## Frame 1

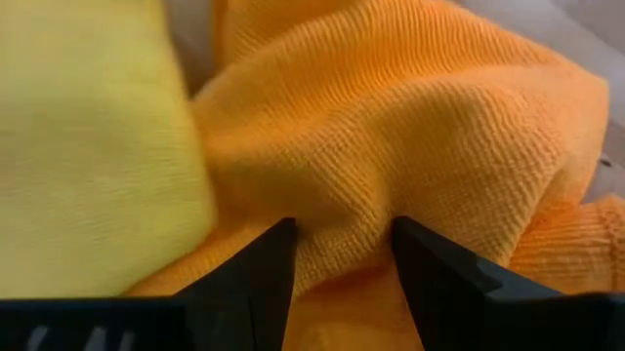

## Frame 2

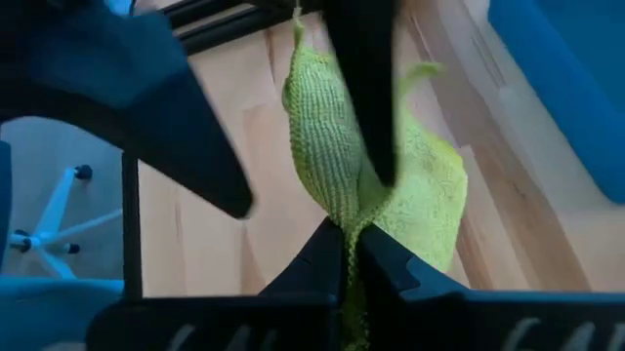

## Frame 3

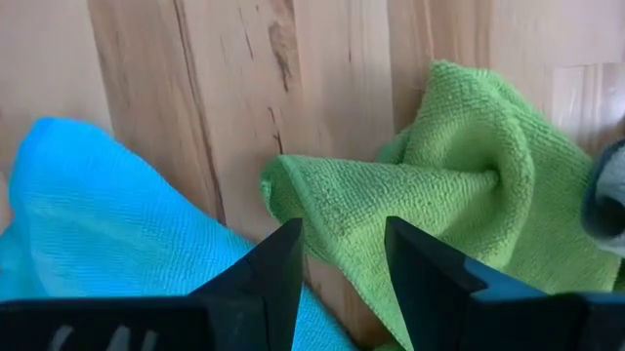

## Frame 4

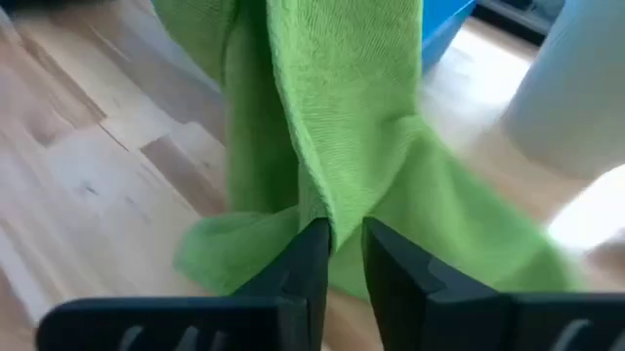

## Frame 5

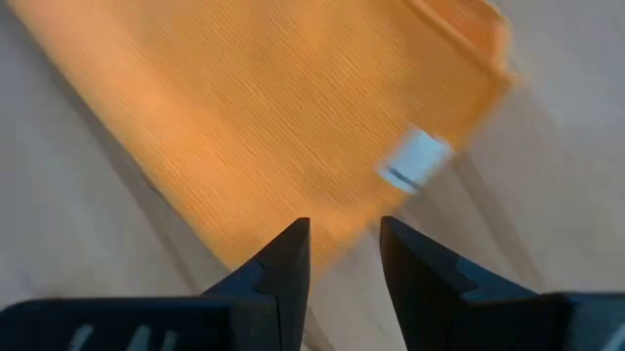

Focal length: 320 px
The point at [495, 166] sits 14 centimetres from the camera.
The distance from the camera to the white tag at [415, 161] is 14 centimetres.
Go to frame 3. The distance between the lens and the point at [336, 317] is 17 centimetres.
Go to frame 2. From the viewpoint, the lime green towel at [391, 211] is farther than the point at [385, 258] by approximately 4 centimetres.
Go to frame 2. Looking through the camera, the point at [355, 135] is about 10 centimetres away.
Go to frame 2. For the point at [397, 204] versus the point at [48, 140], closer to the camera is the point at [397, 204].
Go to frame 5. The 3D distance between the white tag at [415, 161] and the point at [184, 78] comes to 12 centimetres.
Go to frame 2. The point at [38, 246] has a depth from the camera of 123 centimetres.
